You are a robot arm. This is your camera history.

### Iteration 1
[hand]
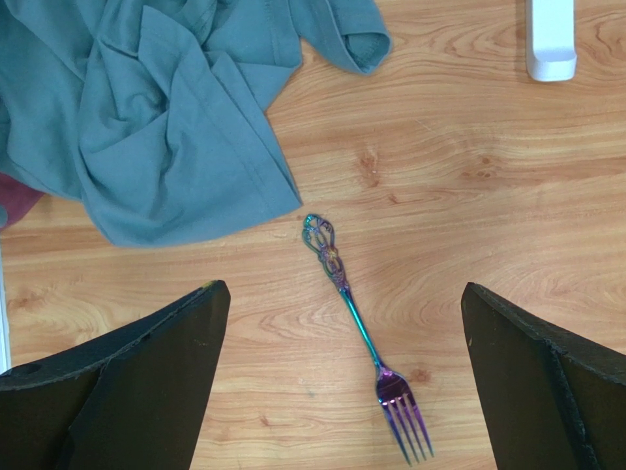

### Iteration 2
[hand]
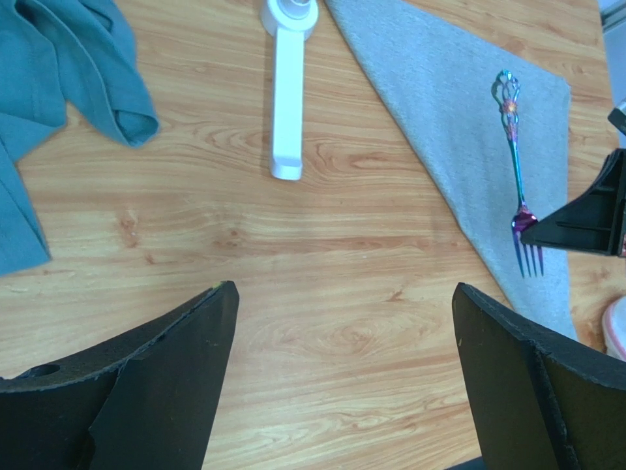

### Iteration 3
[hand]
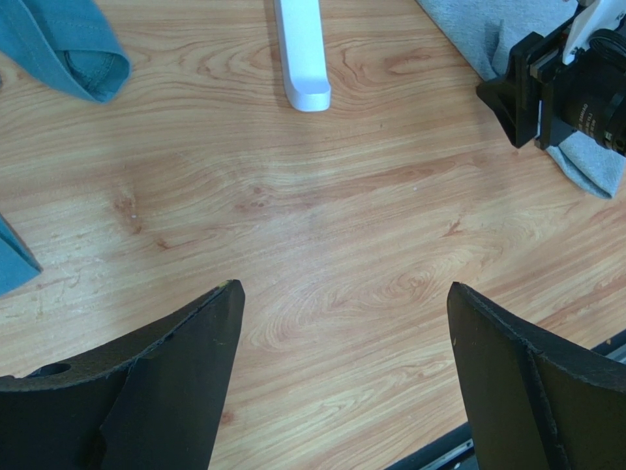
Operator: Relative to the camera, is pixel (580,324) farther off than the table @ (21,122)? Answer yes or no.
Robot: Yes.
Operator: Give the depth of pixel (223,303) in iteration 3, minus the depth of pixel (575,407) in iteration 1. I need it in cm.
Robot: 5.5
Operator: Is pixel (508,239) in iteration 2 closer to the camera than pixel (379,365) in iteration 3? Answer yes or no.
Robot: No.
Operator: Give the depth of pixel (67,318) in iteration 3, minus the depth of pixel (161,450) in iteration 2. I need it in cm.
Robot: 19.7
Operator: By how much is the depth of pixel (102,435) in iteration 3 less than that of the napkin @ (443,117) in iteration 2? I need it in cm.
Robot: 47.6
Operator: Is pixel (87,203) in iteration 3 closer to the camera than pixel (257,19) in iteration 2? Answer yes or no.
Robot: Yes.
